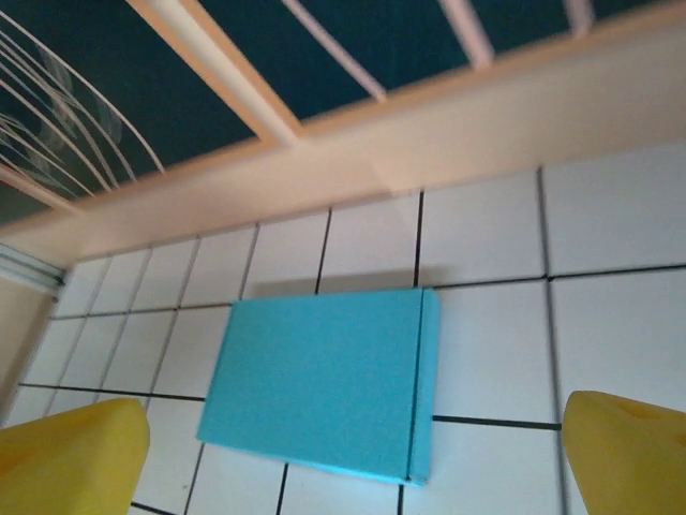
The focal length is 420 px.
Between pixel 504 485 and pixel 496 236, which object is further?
pixel 496 236

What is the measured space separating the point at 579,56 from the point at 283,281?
1.002 feet

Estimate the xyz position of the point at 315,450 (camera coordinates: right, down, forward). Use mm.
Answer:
(-19, 133, 298)

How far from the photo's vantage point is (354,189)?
0.405 meters

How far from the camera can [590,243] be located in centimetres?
29.5

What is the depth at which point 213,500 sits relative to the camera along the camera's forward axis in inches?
14.11

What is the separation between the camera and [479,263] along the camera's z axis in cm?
33.1

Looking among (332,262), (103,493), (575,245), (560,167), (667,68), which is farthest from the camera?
(332,262)

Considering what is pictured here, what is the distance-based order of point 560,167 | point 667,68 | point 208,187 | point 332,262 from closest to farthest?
point 667,68
point 560,167
point 332,262
point 208,187

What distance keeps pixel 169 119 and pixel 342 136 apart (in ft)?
0.483

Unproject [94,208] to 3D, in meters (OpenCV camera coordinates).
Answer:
(-0.305, -0.066, 0.518)

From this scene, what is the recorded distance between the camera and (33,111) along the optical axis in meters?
0.371

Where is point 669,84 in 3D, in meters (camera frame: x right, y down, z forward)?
(0.202, -0.110, 0.259)

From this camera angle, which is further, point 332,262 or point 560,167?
point 332,262

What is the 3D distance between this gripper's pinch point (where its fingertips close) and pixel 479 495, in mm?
219

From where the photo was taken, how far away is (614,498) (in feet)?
0.246

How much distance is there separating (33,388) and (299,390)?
48.3 cm

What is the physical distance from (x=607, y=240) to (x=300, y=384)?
0.803 feet

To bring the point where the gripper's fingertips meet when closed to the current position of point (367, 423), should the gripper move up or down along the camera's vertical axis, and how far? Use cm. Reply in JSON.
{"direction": "down", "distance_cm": 7.6}

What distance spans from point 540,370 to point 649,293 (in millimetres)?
82

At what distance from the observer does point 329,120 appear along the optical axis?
1.080 ft

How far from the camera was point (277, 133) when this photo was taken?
352 mm

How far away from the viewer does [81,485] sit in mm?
72

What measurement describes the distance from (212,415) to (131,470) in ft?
0.974

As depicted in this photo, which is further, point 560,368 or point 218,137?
point 218,137

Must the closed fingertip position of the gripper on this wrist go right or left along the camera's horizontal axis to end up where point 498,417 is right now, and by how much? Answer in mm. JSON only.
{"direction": "right", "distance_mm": 100}

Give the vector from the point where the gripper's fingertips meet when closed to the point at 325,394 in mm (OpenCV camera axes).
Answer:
(-15, 64, 222)
